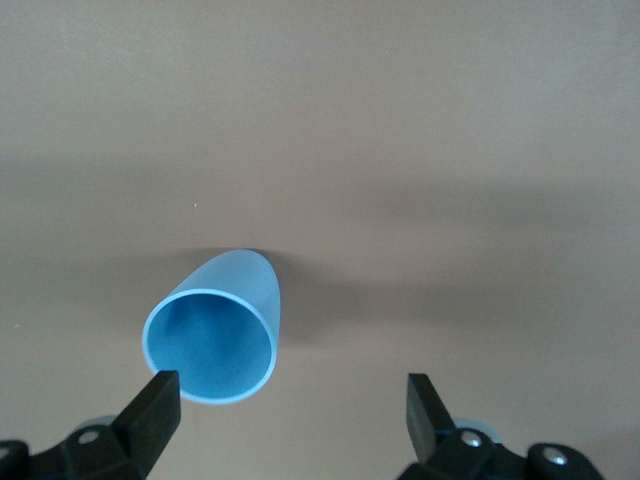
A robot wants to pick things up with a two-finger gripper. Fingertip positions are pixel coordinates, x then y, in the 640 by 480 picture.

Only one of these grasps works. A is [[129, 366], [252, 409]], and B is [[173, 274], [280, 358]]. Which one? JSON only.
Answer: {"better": "B", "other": "misses"}

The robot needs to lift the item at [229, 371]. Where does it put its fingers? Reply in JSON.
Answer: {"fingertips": [[157, 295], [284, 350]]}

